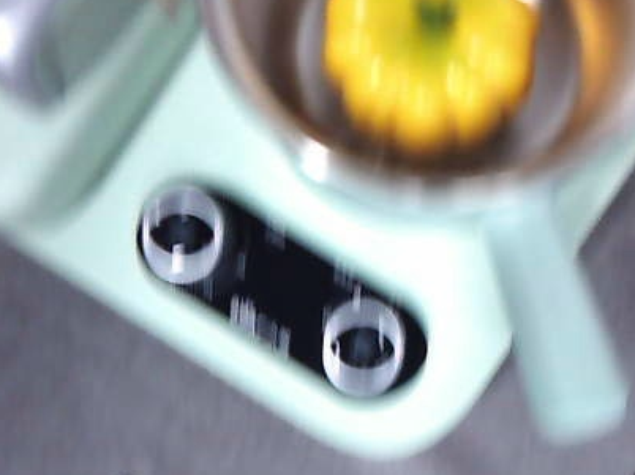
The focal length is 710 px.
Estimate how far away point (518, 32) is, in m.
0.24
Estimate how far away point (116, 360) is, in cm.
35.5
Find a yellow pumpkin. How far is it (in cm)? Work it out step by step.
Position in the image: (432, 44)
Edge pixels: (323, 56), (534, 56)
Apparent size = 534 − 323 = 211 px
Physical size ≈ 7.4 cm
Depth = focal length × physical size / apparent size = 710 × 7.4 / 211 = 24.9 cm
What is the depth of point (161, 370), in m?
0.35
